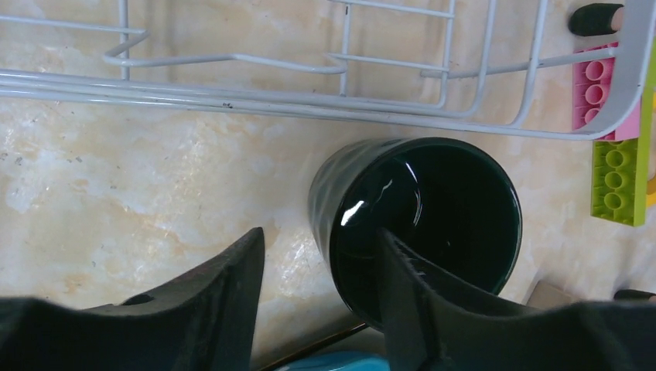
The distance between the lens and the point at <86, 38> is 6.9 inches.
Straight-line distance, the point at <620, 144> to the point at <282, 228>: 9.6 inches.
In this photo, of the point at <435, 110> and the point at <532, 204>, the one closer to the camera is the point at <435, 110>.
Depth comparison of the point at <620, 144> and the point at <321, 208>: the farther is the point at <620, 144>.
The point at <282, 228> sits 8.4 inches from the camera.
